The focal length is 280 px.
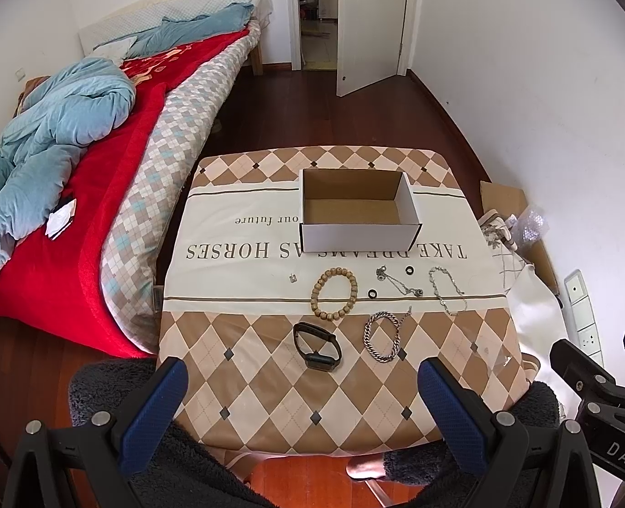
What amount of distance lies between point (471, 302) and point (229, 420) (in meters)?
0.41

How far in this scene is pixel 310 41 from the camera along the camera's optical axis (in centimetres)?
249.9

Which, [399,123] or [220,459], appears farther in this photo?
[399,123]

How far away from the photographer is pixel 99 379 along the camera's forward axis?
0.898ft

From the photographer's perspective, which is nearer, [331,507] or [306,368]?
[306,368]

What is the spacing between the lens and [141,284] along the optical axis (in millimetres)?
444

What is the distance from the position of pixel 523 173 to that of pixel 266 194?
1.03 meters

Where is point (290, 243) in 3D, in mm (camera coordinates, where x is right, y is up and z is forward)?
(-35, 18, 459)

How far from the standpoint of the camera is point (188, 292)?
40.8cm

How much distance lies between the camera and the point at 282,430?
0.993 feet

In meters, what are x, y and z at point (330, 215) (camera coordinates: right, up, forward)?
(0.031, 0.068, 0.488)

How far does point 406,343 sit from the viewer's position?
0.37m

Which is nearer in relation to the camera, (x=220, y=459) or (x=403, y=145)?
(x=220, y=459)

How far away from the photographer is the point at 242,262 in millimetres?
439

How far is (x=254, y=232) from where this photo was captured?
0.47 meters

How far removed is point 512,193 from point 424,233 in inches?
27.27

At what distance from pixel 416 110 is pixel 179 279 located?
178.3cm

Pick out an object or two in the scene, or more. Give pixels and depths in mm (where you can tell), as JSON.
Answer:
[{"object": "blue quilt", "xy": [44, 159]}, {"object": "wooden bead bracelet", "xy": [334, 294]}, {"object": "diamond-pattern cloth", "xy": [253, 392], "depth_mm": 331}, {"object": "open door", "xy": [367, 27]}, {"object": "thick silver chain bracelet", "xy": [384, 342]}, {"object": "empty white cardboard box", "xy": [358, 233], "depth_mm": 412}]
